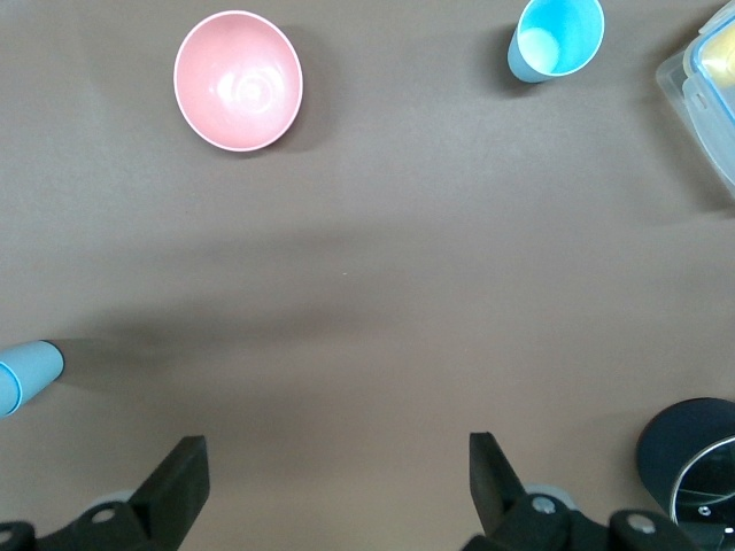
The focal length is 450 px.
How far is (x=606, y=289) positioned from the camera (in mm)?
523

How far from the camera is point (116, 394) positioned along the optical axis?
601 mm

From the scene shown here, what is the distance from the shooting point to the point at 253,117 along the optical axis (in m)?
0.498

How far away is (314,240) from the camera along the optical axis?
534 mm

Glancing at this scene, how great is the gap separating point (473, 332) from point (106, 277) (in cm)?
46.9

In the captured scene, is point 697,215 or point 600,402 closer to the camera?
point 697,215

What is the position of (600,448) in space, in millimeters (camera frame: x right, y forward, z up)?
(298, 571, -222)

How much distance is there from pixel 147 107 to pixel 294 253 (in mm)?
239

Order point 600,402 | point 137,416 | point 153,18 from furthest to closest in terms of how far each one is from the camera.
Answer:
1. point 137,416
2. point 600,402
3. point 153,18

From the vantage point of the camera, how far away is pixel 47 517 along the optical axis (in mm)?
655

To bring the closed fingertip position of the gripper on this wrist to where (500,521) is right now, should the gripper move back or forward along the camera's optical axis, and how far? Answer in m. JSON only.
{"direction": "back", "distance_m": 0.053}

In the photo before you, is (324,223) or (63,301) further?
(63,301)

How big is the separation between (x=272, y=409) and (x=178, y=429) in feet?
0.458

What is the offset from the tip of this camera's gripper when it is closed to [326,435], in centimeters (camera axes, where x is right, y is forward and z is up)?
(-4.7, 43.0, -15.2)

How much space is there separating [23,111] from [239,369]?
40.1 centimetres

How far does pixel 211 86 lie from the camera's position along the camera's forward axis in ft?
1.588

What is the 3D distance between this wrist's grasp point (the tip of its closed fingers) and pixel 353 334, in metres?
0.394

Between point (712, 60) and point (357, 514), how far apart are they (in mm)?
662

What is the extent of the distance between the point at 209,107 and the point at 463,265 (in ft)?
1.110

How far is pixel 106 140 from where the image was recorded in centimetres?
52.4

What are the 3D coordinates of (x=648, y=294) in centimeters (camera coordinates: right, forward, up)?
(32.9, 52.1, -2.0)

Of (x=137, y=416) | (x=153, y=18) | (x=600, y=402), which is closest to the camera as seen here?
(x=153, y=18)

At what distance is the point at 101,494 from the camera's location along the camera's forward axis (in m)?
0.641

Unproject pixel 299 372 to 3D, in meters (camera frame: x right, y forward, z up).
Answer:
(-0.092, 0.575, -0.123)

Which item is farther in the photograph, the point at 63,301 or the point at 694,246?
the point at 63,301

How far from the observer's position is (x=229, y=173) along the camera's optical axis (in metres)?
0.523

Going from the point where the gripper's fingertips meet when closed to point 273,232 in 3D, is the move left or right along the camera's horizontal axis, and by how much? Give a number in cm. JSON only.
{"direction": "left", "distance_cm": 10.5}
